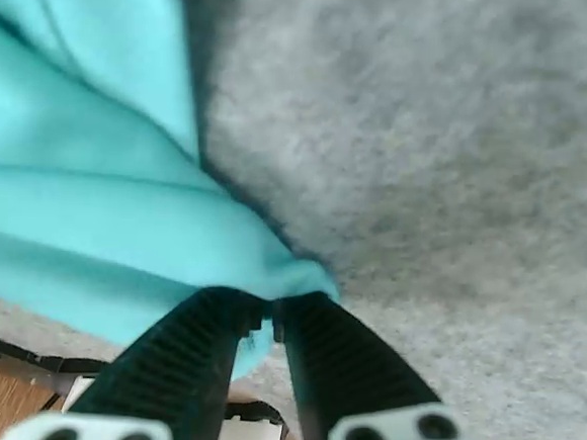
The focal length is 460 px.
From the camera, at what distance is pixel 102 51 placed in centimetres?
7.5

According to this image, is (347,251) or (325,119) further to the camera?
(347,251)

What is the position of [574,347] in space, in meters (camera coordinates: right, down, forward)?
(0.067, 0.031, 0.111)

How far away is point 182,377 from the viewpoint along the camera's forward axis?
0.296 feet

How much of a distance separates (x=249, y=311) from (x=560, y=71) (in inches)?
3.44

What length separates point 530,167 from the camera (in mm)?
74

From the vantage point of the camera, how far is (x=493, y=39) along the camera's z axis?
0.061 m

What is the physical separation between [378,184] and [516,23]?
33 mm

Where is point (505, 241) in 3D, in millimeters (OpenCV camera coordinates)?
(40, 4, 88)

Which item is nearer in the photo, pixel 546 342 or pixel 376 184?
pixel 376 184

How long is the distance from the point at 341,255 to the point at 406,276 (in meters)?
0.015

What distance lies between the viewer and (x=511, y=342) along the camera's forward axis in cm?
11.5

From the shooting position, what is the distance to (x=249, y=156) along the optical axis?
0.276 feet

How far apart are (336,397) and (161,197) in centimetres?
5.2

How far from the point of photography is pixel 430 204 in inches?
3.33

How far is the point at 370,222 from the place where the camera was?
0.299 ft

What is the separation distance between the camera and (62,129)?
8.4cm

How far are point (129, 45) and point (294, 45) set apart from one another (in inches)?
1.07

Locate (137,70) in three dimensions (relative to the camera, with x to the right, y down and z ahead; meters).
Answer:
(-0.026, -0.025, 0.077)

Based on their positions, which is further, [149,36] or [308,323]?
[308,323]
